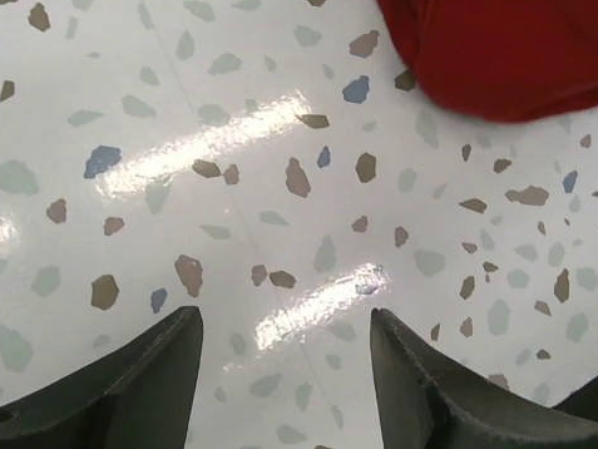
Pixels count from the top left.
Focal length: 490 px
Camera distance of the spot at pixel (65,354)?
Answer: 0.220 m
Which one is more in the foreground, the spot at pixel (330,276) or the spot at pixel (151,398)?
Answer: the spot at pixel (151,398)
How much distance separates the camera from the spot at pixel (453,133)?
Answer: 0.279 m
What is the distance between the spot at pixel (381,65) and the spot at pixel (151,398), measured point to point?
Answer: 0.223 m
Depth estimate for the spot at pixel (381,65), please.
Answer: 0.270 m
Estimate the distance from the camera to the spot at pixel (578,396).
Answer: 0.292 m
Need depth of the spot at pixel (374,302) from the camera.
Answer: 0.260 m
